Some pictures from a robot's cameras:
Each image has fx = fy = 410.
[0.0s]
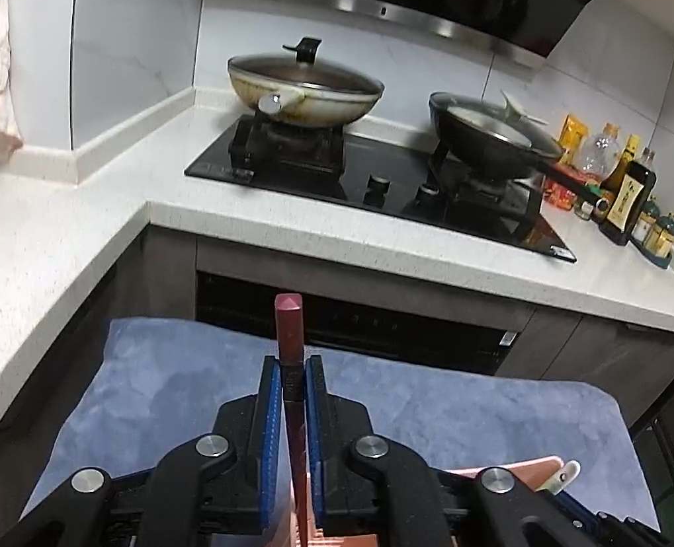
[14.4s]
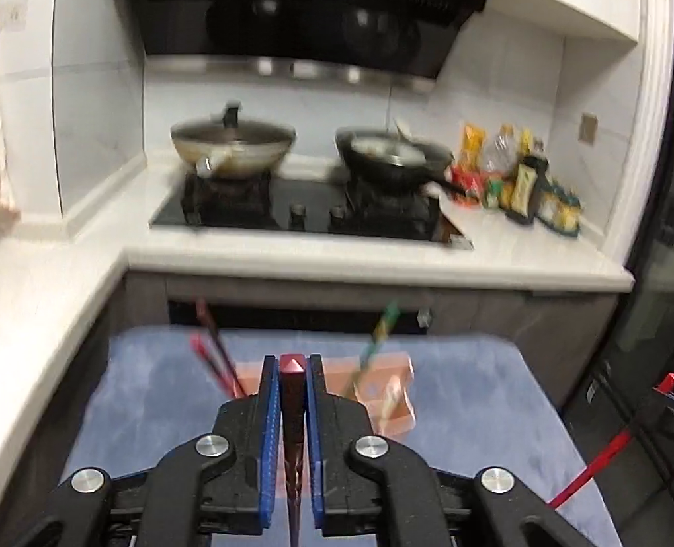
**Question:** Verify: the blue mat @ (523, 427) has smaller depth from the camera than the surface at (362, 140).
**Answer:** Yes

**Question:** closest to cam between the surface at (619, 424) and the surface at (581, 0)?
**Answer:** In this photo, of the surface at (619, 424) and the surface at (581, 0), the one closer to the camera is the surface at (581, 0).

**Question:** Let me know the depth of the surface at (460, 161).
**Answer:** The depth of the surface at (460, 161) is 1329 mm.

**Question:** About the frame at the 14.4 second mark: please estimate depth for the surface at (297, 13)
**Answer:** The picture puts the surface at (297, 13) at a depth of 922 mm.

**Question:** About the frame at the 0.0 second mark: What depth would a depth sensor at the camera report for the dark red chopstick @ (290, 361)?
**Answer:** The scene depth at the dark red chopstick @ (290, 361) is 119 mm.

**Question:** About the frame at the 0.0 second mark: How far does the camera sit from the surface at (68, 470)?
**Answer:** The surface at (68, 470) lies at roughly 269 mm from the camera.

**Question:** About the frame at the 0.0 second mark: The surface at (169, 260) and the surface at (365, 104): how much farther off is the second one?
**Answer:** The depth of the surface at (365, 104) minus the depth of the surface at (169, 260) comes out to 95 mm.

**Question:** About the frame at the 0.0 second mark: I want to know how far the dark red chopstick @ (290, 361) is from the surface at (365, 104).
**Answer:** As the crow flies, the dark red chopstick @ (290, 361) to the surface at (365, 104) is 697 mm.

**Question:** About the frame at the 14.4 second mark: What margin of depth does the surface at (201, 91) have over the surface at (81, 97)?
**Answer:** Relative to the camera, the surface at (201, 91) is deeper than the surface at (81, 97) by 441 mm.

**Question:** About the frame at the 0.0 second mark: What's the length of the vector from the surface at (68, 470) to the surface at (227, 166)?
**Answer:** distance from the surface at (68, 470) to the surface at (227, 166) is roughly 561 mm

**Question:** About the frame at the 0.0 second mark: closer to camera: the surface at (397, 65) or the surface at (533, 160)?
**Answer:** Of the surface at (533, 160) and the surface at (397, 65), the one nearer the lens is the surface at (533, 160).

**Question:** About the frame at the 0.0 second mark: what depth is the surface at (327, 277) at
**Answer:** The camera is separated from the surface at (327, 277) by 637 mm.

